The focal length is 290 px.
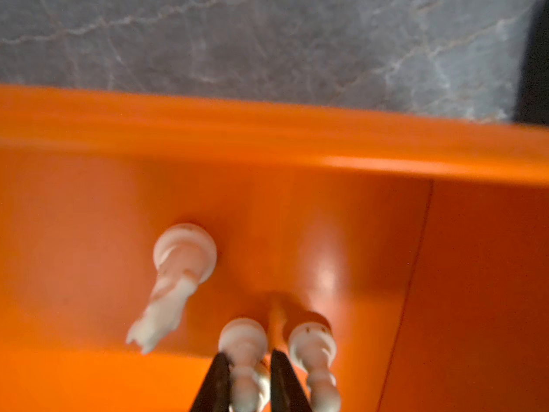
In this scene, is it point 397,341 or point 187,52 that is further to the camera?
point 397,341

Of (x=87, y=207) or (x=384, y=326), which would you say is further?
(x=384, y=326)

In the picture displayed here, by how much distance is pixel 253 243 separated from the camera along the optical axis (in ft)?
0.293

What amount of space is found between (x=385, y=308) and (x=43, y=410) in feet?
0.416

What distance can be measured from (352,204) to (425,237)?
0.025m

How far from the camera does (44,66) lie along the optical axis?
2.84 inches

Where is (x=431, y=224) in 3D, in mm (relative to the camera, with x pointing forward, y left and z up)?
(89, -45, -5)

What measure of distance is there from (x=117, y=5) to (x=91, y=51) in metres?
0.013

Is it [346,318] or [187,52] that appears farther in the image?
[346,318]

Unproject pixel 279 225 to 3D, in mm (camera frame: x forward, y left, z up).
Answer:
(88, -1, -5)

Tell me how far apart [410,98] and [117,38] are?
0.080 metres

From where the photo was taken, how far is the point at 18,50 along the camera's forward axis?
70 mm

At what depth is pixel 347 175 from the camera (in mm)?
85

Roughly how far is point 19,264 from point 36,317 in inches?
0.71

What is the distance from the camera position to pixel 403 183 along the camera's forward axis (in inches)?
3.45

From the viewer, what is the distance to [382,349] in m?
0.106

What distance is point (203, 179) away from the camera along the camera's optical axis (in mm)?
82

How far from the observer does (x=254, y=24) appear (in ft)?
0.243

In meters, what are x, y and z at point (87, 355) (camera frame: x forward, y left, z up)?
(0.097, 0.064, -0.047)

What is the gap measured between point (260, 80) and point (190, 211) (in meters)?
0.039

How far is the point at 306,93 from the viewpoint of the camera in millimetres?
81
